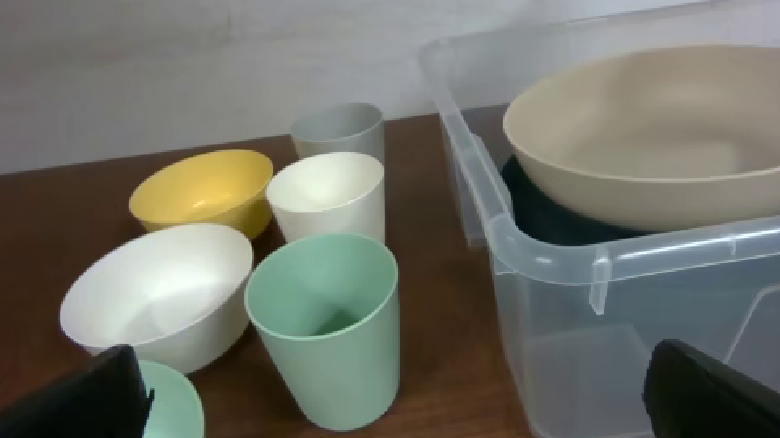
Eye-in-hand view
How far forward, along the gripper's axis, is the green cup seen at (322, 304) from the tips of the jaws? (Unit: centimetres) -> 16.7 cm
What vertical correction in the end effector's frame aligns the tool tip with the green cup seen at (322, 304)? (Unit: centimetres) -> 12.0 cm down
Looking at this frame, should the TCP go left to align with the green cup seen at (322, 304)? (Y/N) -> Y
